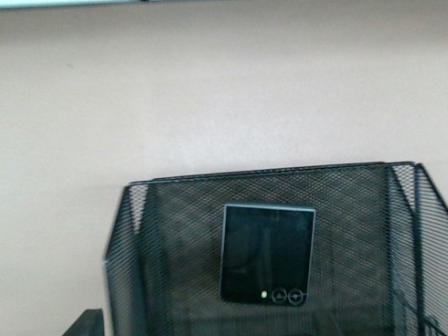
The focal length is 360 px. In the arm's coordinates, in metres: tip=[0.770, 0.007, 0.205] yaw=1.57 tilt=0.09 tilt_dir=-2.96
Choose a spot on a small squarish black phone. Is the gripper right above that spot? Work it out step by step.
Small squarish black phone: at (268, 256)
Spot straight below the gripper: (222, 258)
Error right in the picture ≈ 0.037 m
Error up in the picture ≈ 0.003 m
Picture right, in the arm's axes = (cos(yaw), sin(yaw)) = (cos(1.57), sin(1.57)) = (0.001, 1.000)
Picture up, in the arm's axes = (-sin(yaw), cos(yaw)) = (-1.000, 0.001)
Move = error right × picture right + error up × picture up = 0.037 × (0.001, 1.000) + 0.003 × (-1.000, 0.001) = (-0.003, 0.037) m
New position = tip + move = (0.770, 0.007) + (-0.003, 0.037) = (0.767, 0.044) m
Length of the move = √((-0.003)² + 0.037²) = 0.037 m
Lined up (within 0.02 m)? 0.037 ≥ 0.02, so no
